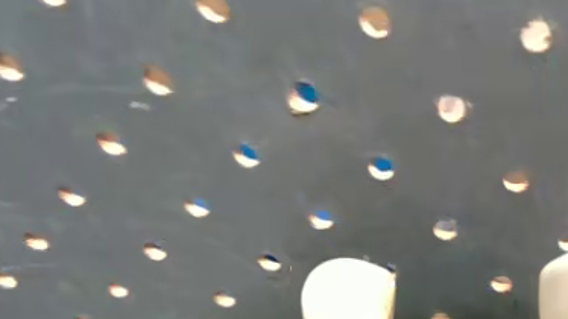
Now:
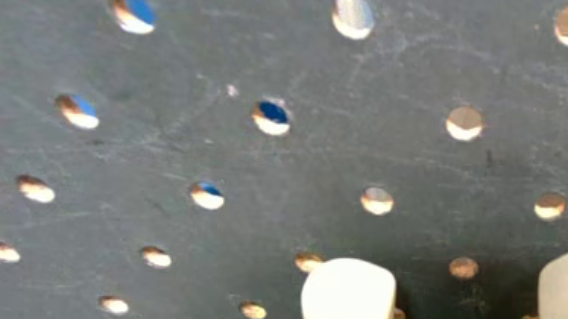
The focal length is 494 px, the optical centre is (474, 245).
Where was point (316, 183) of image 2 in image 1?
[404, 308]
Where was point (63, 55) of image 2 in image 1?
[271, 235]
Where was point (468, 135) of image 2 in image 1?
[502, 290]
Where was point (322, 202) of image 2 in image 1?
[406, 318]
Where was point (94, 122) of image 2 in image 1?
[276, 268]
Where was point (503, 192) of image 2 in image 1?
out of view
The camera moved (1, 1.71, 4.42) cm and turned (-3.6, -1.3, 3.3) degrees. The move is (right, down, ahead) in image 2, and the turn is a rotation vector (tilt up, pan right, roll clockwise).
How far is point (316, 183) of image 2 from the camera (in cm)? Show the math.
Match in image 1: (404, 308)
Lens distortion: small
Without the rotation = (404, 308) rotated by (3.6, 1.3, -3.3) degrees = (419, 280)
Disparity in x = 419 − 316 = 103 px
Pixels from centre = 419 − 474 = -55 px
Depth = (focal length × move right − pixels from centre × move ahead) ÷ disparity = (494 × 1 − (-55) × 4.42) ÷ 103 = (494 − (-243.1)) ÷ 103 = 737.1 ÷ 103 = 7.2 cm
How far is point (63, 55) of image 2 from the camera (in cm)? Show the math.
Match in image 1: (271, 235)
Lens distortion: small
Without the rotation = (271, 235) rotated by (3.6, 1.3, -3.3) degrees = (282, 215)
Disparity in x = 282 − 63 = 219 px
Pixels from centre = 282 − 474 = -192 px
Depth = (focal length × move right − pixels from centre × move ahead) ÷ disparity = (494 × 1 − (-192) × 4.42) ÷ 219 = (494 − (-848.64)) ÷ 219 = 1342.64 ÷ 219 = 6.1 cm
